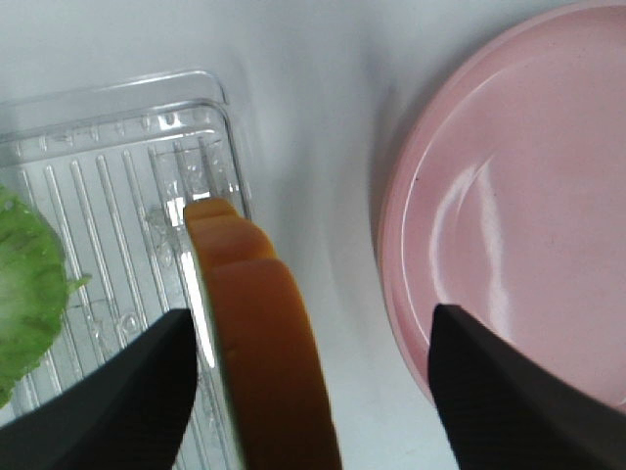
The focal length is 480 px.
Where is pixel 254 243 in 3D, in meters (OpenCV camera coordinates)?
(-0.014, 0.008, 0.124)

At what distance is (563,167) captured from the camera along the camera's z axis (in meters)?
0.229

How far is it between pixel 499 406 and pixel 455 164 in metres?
0.152

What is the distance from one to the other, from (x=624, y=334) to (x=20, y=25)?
312 mm

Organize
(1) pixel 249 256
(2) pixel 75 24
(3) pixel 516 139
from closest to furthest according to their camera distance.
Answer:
(1) pixel 249 256 < (2) pixel 75 24 < (3) pixel 516 139

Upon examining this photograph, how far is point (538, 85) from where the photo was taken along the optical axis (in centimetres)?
22.1

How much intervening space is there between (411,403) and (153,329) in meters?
0.174

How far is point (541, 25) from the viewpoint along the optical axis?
19.5 centimetres

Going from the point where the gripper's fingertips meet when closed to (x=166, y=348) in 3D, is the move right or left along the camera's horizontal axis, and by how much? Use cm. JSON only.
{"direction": "left", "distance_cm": 2.9}

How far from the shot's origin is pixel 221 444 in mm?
231

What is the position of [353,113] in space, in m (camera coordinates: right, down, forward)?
(0.019, -0.046, 0.221)

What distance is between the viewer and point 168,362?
9.9 centimetres

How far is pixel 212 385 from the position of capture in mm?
228

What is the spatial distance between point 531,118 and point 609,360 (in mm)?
127

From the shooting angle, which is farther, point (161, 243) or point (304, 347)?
point (161, 243)

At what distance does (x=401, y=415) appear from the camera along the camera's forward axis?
0.240 meters

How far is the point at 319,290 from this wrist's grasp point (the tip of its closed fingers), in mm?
108

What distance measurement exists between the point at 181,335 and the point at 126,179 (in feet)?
0.415

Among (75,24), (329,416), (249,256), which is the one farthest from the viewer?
(75,24)

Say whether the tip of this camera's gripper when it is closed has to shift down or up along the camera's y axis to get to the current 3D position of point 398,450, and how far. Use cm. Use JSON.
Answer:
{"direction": "down", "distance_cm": 8.6}

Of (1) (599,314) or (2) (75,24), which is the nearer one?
(2) (75,24)

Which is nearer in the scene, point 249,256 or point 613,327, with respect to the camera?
point 249,256

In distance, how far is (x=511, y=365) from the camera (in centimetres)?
8.8

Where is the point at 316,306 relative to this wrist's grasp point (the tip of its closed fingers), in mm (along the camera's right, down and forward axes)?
(3, 13, 109)

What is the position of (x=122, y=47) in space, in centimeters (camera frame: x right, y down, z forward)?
(-8.0, -7.1, 20.7)

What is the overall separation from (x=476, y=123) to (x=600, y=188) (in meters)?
0.070

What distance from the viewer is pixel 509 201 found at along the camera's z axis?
0.228 metres
